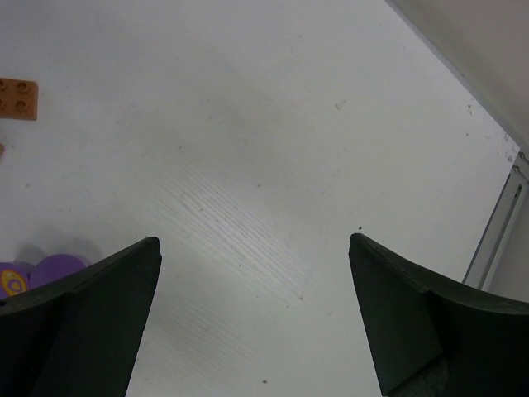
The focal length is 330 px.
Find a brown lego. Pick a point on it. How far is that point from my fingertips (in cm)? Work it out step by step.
Where the fingertips would meet: pixel (254, 243), depth ≈ 14.9 cm
Brown lego: pixel (19, 94), depth ≈ 26.9 cm
Forward = object depth − fingertip depth = 26.9 − 14.9 = 12.0 cm
Right of the fingertips ≈ -20.0 cm
Down from the fingertips ≈ -10.8 cm
Distance = √(forward² + right² + down²) = √(12.0² + (-20.0)² + (-10.8)²) = 25.7 cm
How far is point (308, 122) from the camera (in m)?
0.37
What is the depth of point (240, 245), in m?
0.32
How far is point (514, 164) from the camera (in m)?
0.49
